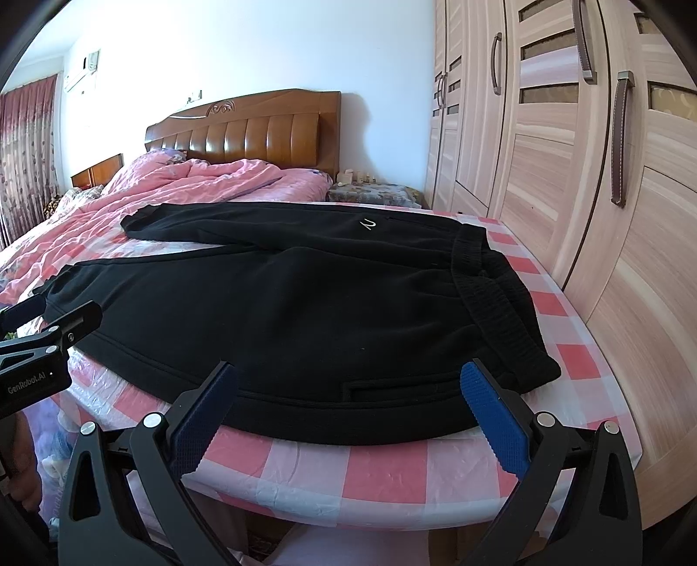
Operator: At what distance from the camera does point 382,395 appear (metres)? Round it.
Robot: Maybe 0.19 metres.
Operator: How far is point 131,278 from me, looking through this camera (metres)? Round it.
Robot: Maybe 0.32 metres.
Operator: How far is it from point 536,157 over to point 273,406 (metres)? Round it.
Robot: Close to 0.62 metres.
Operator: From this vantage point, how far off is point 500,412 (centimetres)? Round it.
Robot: Around 7 centimetres.
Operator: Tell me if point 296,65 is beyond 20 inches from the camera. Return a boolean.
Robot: true
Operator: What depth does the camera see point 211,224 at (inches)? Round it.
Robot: That's 17 inches.
